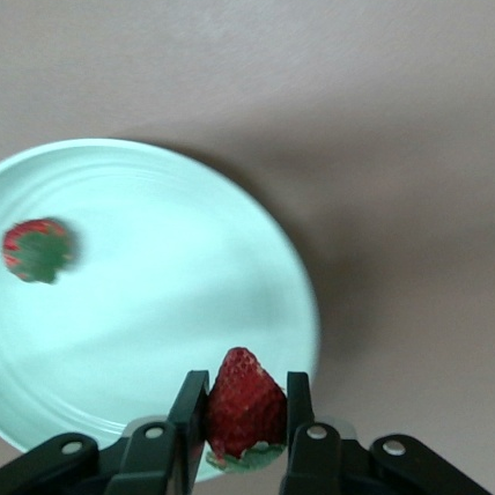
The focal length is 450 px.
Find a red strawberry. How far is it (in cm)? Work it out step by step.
Location: (244, 408)
Endpoints: (245, 348), (245, 470)
Size in the image = 470 − 348 = 122 px
True size ≈ 3.8 cm
Distance = focal length × true size / size in the image = 450 × 3.8 / 122 = 14.0 cm
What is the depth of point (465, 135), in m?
0.215
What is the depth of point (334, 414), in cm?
26.5
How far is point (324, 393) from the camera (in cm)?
26.1
